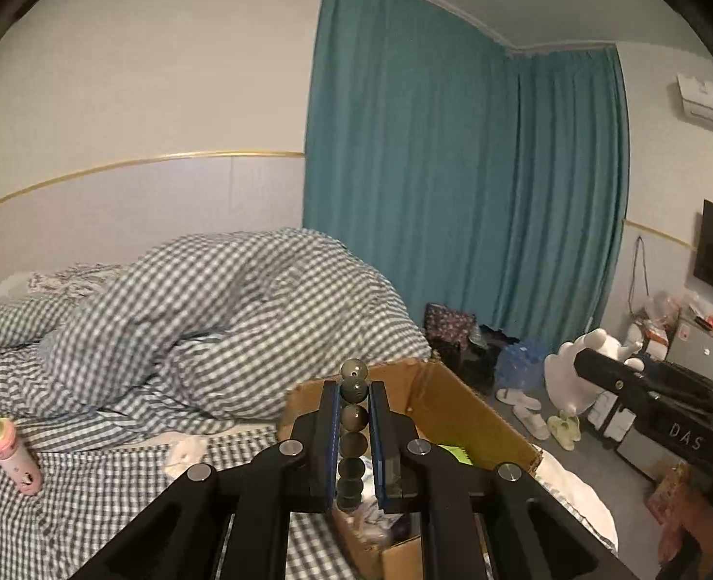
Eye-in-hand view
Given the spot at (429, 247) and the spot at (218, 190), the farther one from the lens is the spot at (429, 247).
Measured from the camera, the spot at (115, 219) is three feet away.
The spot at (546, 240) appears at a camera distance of six feet.
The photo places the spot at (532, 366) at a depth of five feet.
